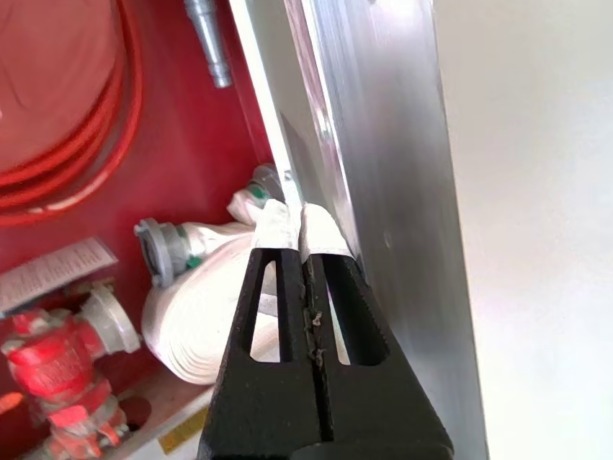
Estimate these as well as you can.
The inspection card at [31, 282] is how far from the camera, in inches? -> Around 22.0 in.
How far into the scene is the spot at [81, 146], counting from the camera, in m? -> The spot at [81, 146] sits about 0.585 m away.
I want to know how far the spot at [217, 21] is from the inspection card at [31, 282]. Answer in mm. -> Approximately 433 mm.
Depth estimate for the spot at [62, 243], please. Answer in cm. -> Roughly 66.4 cm from the viewpoint.
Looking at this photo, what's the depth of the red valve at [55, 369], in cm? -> It's roughly 57.6 cm from the lens.
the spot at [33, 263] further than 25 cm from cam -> Yes.
